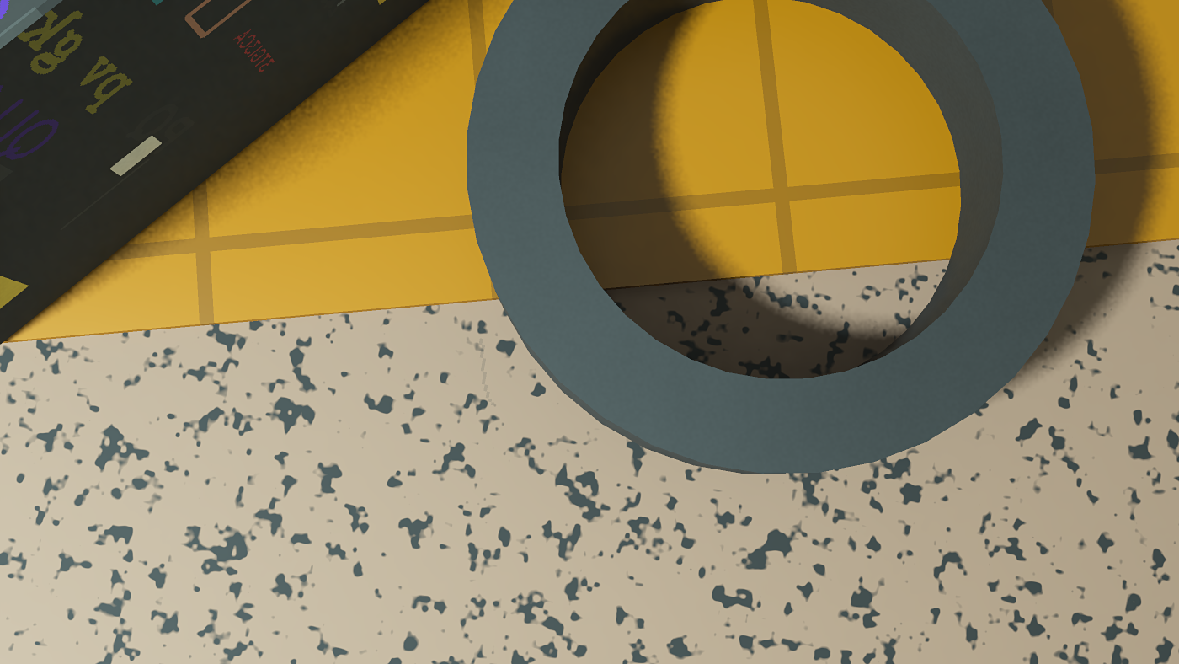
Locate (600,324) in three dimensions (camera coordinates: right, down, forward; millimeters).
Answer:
(2, -1, 209)

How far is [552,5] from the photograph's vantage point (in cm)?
21.6

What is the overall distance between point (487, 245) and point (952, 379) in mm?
81

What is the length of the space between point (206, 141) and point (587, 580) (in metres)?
0.105

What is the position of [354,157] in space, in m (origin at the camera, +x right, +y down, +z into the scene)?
(-0.045, -0.033, 0.237)

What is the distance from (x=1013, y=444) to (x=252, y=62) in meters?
0.153

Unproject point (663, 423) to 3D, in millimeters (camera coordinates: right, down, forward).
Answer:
(12, 15, 207)

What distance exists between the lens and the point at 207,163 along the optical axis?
23.0 centimetres

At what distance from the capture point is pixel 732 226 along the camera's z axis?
0.774ft

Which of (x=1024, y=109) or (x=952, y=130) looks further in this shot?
(x=952, y=130)

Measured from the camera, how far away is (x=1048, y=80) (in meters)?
0.215

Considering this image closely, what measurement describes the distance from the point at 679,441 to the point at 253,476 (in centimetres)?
8.2

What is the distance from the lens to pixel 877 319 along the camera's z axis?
0.775 ft

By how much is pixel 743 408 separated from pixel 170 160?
10.8 centimetres

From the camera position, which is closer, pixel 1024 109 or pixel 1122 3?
pixel 1024 109

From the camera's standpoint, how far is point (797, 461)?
207 mm

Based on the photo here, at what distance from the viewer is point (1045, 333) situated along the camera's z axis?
8.25 inches

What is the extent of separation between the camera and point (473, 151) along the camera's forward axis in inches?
8.37

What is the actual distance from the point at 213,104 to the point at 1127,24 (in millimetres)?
171

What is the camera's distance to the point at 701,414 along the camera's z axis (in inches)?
8.18

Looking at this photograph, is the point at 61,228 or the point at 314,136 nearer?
the point at 61,228
